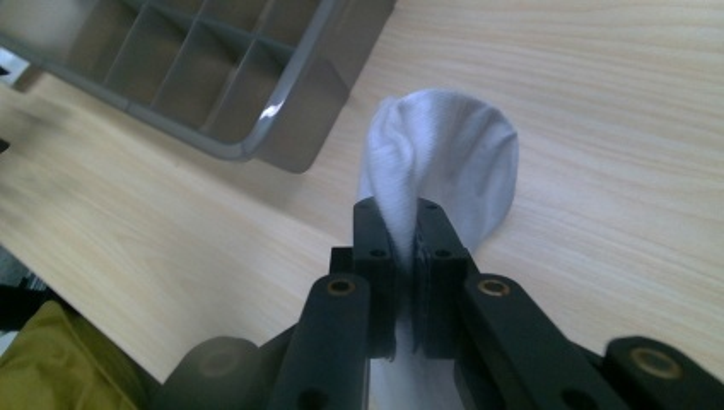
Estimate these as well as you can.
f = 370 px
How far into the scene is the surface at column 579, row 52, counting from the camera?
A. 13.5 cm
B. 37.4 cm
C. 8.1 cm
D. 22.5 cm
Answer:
D
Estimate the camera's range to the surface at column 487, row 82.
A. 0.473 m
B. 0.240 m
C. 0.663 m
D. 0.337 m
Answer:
B
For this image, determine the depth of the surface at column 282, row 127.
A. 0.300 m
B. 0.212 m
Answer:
B
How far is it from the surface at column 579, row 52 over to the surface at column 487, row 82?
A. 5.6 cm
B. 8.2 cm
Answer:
A
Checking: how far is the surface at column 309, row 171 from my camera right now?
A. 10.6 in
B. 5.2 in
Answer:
A
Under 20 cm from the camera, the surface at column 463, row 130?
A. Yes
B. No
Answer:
A
